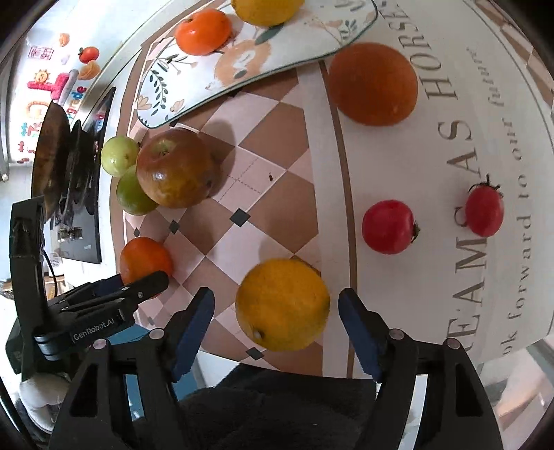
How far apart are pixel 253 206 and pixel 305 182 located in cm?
4.3

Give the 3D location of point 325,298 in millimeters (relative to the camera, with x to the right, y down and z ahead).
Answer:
(28, 36, 116)

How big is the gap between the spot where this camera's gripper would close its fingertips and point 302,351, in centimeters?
6.2

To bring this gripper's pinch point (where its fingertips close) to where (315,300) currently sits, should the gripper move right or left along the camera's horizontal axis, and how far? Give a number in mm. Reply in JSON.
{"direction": "right", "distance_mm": 21}

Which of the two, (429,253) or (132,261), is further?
(132,261)

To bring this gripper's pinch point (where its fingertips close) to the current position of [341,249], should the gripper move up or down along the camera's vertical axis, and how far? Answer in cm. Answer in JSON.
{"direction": "up", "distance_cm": 2.7}

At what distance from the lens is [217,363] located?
127.1 cm

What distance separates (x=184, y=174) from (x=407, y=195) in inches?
5.75

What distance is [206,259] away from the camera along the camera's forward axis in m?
0.182

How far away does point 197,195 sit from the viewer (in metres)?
0.149

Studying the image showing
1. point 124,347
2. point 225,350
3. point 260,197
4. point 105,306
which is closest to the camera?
point 124,347

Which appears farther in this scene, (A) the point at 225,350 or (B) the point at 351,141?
(A) the point at 225,350

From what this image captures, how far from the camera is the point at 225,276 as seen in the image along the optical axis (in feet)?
0.573

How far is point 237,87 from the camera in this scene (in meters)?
0.128

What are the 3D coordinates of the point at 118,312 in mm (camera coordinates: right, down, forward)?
(-102, 50, 104)

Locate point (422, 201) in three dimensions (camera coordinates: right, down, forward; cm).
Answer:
(9.2, -2.1, 11.0)

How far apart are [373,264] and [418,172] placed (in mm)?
67

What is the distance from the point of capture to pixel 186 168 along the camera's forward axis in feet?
0.428

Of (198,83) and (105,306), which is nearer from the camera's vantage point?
(105,306)

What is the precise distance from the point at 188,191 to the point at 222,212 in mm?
37

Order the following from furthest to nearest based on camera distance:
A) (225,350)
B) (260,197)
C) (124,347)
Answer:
(225,350) > (260,197) > (124,347)

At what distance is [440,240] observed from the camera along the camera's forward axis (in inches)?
4.18

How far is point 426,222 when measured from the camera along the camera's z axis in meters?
0.110

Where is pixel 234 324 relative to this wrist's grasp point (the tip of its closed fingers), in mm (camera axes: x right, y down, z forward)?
(-37, 42, 45)

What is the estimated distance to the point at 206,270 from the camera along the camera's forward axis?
18.3 cm

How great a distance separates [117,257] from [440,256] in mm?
384

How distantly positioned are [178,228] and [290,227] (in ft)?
0.381
